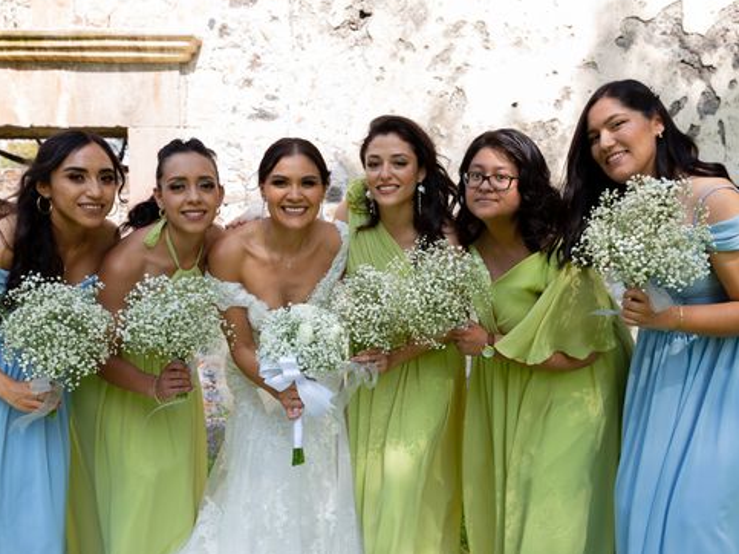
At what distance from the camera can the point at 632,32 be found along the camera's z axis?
22.2 ft

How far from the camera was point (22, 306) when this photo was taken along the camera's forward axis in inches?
122

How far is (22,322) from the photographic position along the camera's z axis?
3.04 metres

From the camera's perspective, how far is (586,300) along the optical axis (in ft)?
10.9

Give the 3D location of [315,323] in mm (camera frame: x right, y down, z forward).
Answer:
(-215, 189, 3238)

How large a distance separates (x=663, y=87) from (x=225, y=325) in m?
4.92

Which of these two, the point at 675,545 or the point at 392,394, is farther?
the point at 392,394

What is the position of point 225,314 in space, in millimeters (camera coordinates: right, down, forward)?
(-635, 167, 3570)

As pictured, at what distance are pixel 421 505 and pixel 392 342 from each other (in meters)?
0.79

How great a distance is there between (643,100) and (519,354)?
3.65 feet

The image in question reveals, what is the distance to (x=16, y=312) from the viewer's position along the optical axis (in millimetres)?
3063

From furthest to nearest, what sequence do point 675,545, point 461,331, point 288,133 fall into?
point 288,133, point 461,331, point 675,545

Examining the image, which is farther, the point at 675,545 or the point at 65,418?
the point at 65,418

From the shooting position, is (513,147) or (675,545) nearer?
(675,545)

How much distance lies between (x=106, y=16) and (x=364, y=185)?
4.14m

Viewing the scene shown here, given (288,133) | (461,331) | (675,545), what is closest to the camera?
(675,545)

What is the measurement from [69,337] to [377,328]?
119cm

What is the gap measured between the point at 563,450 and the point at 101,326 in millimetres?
1925

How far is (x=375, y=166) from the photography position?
11.8ft

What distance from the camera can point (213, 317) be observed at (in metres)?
3.29

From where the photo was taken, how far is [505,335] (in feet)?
11.1

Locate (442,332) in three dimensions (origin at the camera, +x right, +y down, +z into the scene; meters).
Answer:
(0.31, 0.23, 3.34)

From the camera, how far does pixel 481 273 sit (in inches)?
137
